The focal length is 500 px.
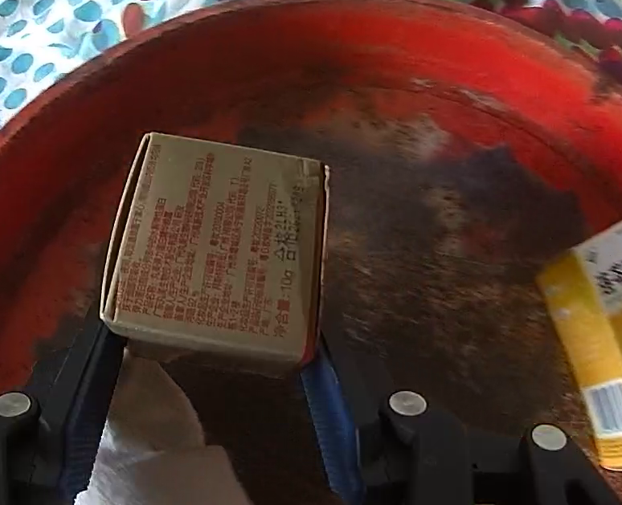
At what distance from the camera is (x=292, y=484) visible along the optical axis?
147 millimetres

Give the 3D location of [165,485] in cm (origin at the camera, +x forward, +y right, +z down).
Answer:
(10.0, -3.0, 5.3)

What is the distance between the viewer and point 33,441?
70 millimetres

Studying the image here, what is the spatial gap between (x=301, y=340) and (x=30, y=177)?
116mm

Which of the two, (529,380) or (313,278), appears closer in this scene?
(313,278)

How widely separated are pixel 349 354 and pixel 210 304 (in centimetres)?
3.0

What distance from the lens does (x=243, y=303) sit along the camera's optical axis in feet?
0.32

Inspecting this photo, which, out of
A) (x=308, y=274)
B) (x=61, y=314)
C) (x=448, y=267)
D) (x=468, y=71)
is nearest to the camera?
(x=308, y=274)

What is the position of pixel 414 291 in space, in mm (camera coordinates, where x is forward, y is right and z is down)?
(177, 38, 14)

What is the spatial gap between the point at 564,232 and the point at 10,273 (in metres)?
0.22

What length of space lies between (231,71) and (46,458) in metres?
0.16

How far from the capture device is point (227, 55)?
0.597ft

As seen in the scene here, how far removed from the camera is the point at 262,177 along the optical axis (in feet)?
0.35

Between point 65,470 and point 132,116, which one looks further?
point 132,116

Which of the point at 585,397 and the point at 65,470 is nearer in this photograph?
the point at 65,470

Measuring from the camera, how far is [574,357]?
169 mm

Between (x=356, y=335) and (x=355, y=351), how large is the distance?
2.69 inches

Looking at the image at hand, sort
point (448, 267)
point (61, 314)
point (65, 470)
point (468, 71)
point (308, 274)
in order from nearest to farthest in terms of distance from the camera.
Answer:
point (65, 470)
point (308, 274)
point (61, 314)
point (448, 267)
point (468, 71)

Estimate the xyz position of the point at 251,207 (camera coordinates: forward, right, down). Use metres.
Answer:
(0.104, -0.013, -0.009)

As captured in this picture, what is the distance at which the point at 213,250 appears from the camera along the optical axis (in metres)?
0.10

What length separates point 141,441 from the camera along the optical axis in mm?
105

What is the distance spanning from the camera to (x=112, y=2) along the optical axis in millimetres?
312

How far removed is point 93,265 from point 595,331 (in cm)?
18.1
